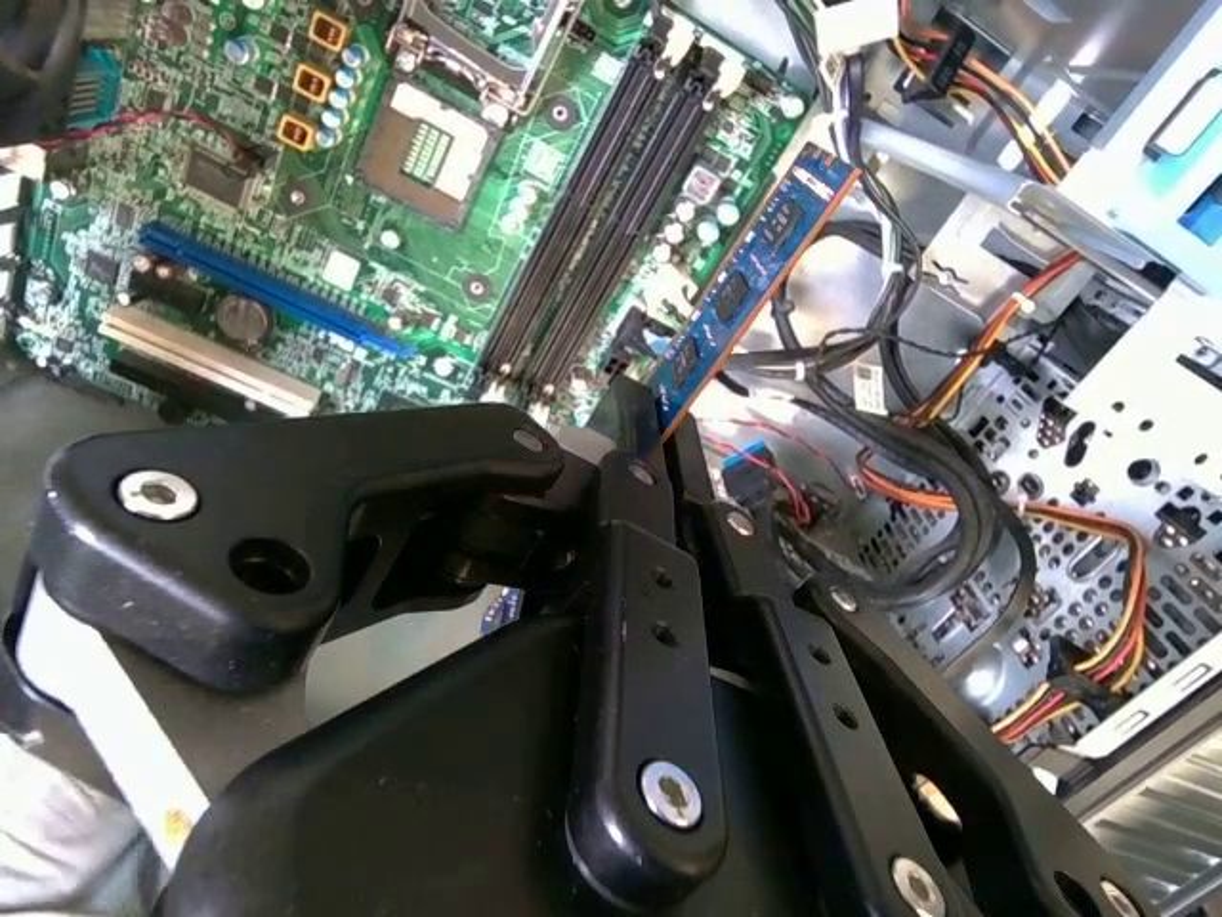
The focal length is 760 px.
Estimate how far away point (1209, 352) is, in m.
0.172
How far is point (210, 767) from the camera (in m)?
0.061
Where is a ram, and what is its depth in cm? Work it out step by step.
Position in the image: (755, 285)
Edge pixels: (658, 400), (834, 159)
Apparent size = sqrt((834 - 658)**2 + (400 - 159)**2) = 298 px
Actual size ~ 5.5 cm
Distance = focal length * actual size / apparent size = 760 * 5.5 / 298 = 14.0 cm
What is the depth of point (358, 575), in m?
0.091
